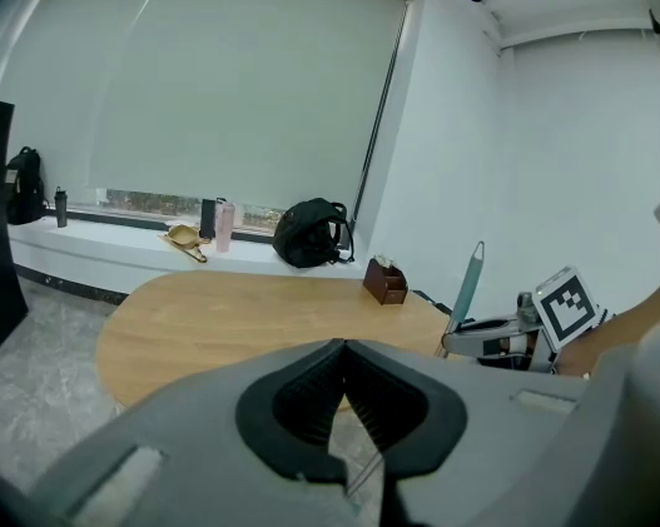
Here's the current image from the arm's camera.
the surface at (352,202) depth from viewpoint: 120 centimetres.
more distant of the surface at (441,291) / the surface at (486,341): The surface at (441,291).
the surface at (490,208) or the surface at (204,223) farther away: The surface at (490,208).
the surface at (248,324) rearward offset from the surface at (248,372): 35 centimetres.
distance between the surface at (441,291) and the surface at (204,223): 180 centimetres.
